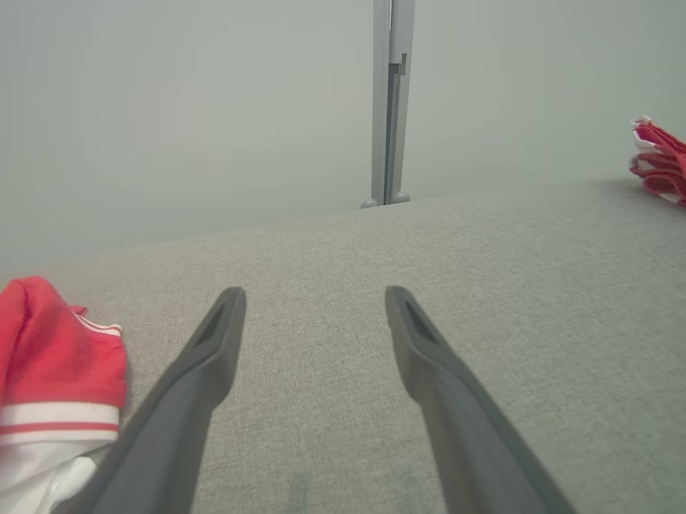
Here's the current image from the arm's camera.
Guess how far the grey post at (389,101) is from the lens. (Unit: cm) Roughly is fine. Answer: 67 centimeters.
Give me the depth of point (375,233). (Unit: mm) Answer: 350 millimeters.
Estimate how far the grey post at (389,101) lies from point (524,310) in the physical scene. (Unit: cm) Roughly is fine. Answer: 54 centimeters.
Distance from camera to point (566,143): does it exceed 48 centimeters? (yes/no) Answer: Yes.
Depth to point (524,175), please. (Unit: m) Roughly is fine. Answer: 0.84 meters.
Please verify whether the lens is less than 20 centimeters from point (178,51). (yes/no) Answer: No.
